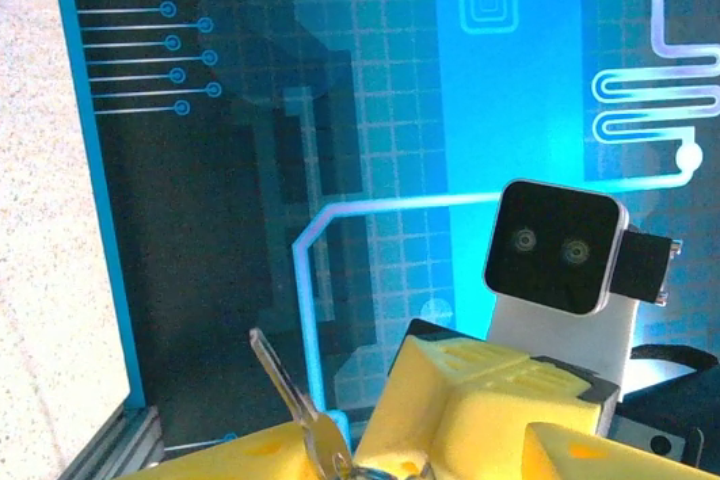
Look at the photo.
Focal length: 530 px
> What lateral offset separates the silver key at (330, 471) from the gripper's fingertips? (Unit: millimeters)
left 16 millimeters
